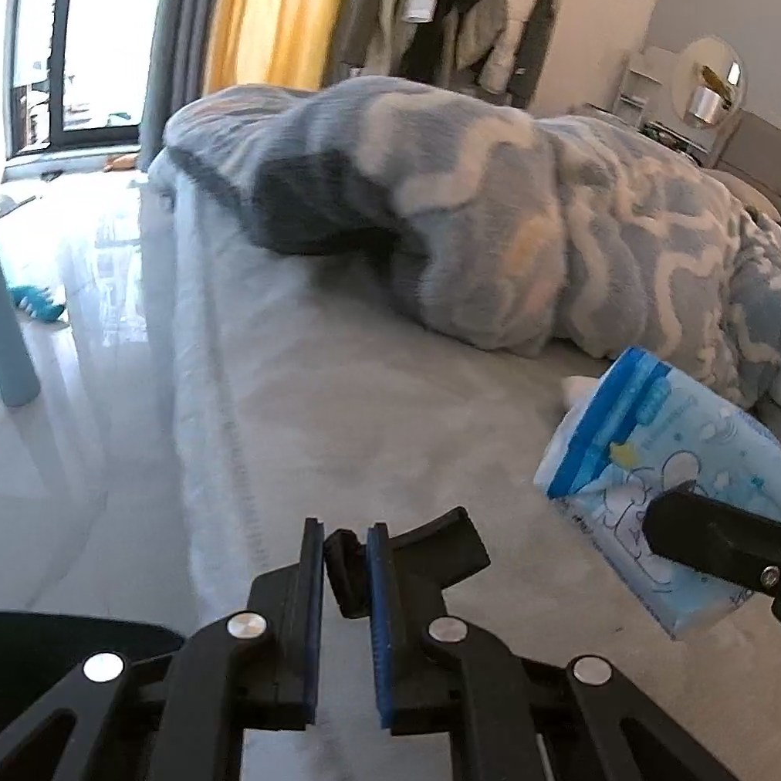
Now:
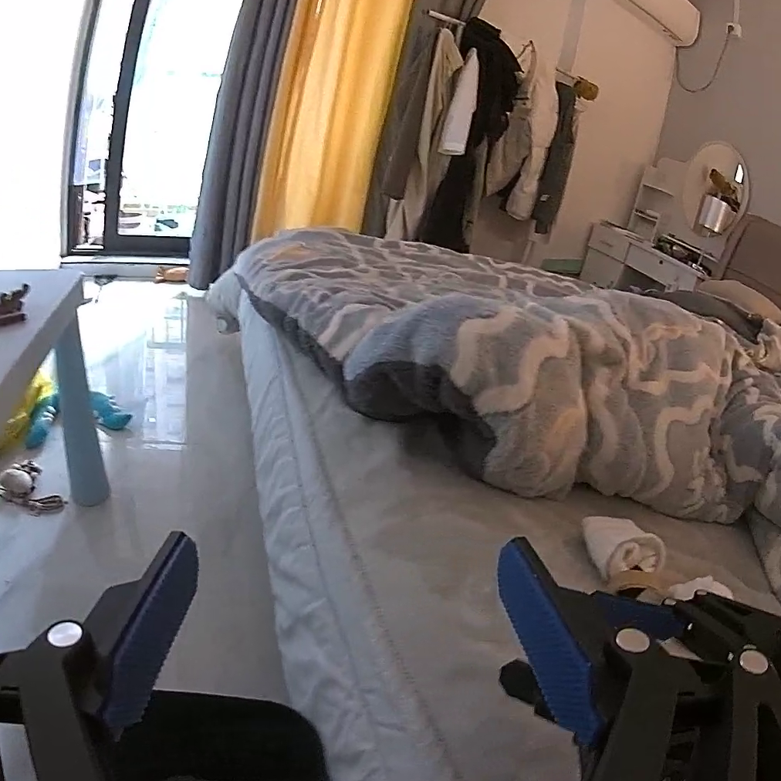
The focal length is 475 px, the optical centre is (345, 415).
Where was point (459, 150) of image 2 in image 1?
[426, 17]
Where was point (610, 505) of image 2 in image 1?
[598, 367]
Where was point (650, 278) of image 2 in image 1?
hidden
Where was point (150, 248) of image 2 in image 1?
[100, 140]
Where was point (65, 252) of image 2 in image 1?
[11, 155]
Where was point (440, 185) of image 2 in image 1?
[405, 54]
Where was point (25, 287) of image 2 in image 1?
out of view
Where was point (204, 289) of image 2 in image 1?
[149, 169]
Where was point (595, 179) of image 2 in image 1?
[577, 60]
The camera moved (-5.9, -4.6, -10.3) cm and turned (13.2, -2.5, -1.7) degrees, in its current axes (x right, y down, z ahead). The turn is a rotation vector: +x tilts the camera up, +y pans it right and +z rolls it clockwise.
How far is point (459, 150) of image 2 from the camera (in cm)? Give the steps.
Match in image 1: (426, 17)
Lens distortion: too large to triangulate
Depth by eye ≈ 152.1 cm
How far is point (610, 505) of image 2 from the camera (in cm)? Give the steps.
Match in image 1: (598, 367)
Lens distortion: too large to triangulate
Depth by eye ≈ 42.7 cm
